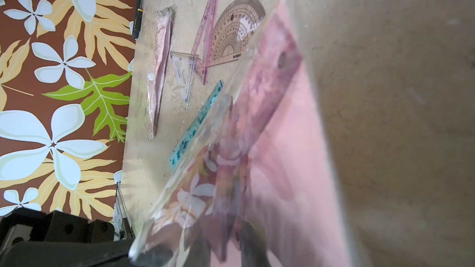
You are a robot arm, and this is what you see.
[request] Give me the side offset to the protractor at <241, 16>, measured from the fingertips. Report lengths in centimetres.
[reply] right: 1.6 centimetres
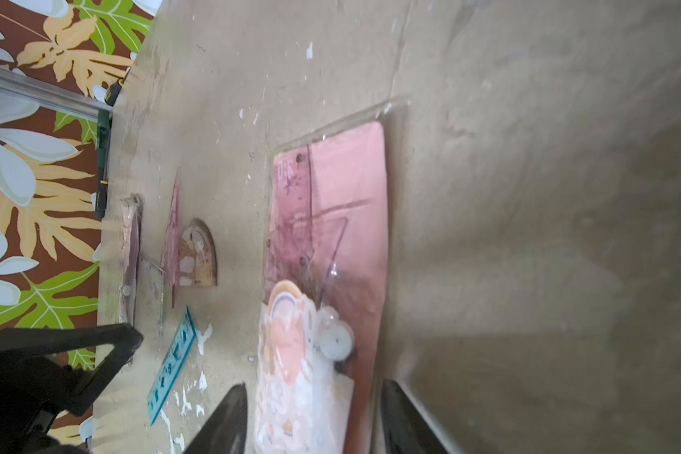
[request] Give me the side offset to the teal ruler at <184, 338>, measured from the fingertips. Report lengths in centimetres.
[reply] left: 11.8 centimetres
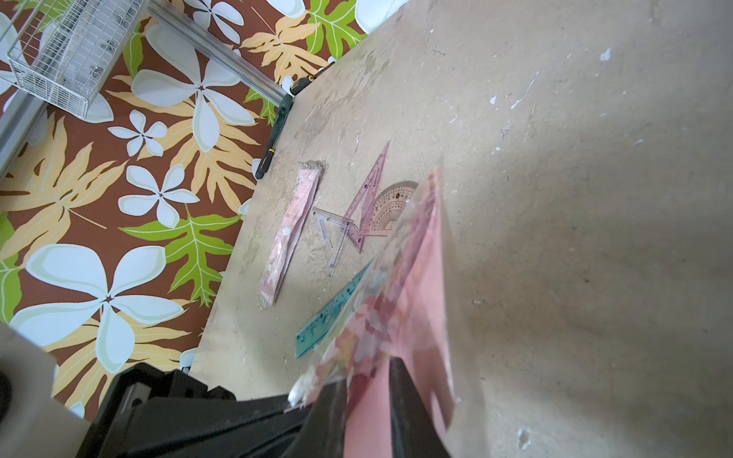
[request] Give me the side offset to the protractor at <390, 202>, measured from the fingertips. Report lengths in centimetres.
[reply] right: 2.6 centimetres
